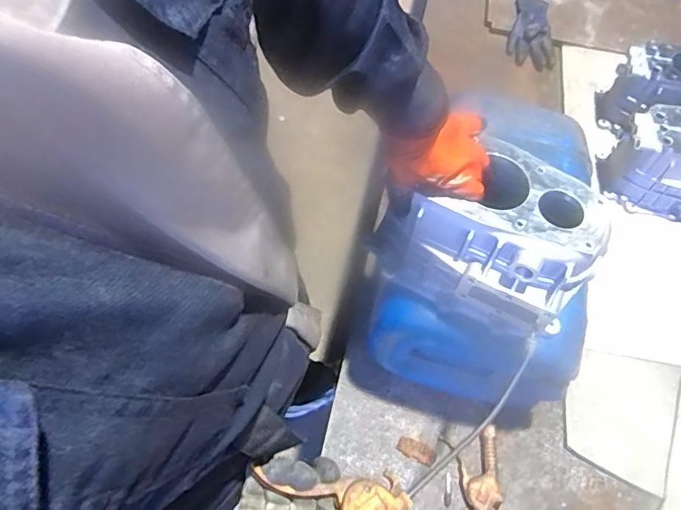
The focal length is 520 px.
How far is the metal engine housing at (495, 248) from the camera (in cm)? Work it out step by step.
Edges: (417, 196), (582, 286)
Physical size: about 22.6 cm
Apparent size = sqrt((582 - 417)^2 + (286 - 196)^2) = 188 px
Distance from the camera = focal length * physical size / apparent size = 520 * 22.6 / 188 = 62.5 cm
